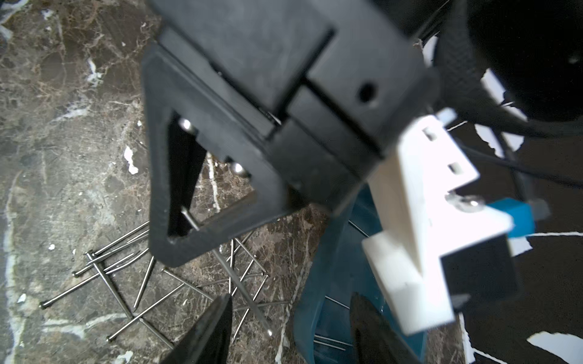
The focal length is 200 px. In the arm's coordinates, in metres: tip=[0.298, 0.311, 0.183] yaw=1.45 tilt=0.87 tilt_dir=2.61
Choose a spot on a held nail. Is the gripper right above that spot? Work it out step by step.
Held nail: pixel (249, 299)
Going straight down, the gripper lands at: (228, 275)
Error right in the image ≈ 0.026 m
Error up in the image ≈ -0.025 m
Image right, in the arm's axes = (cos(yaw), sin(yaw)) = (cos(1.45), sin(1.45)) = (0.121, 0.993)
Image up, in the arm's axes = (-sin(yaw), cos(yaw)) = (-0.993, 0.121)
Move = error right × image right + error up × image up = 0.026 × (0.121, 0.993) + (-0.025) × (-0.993, 0.121) = (0.028, 0.023) m
Target = tip + move = (0.298, 0.311) + (0.028, 0.023) = (0.326, 0.334) m
Length of the move = √(0.028² + 0.023²) = 0.036 m
Lined up (within 0.02 m)? 0.036 ≥ 0.02, so no
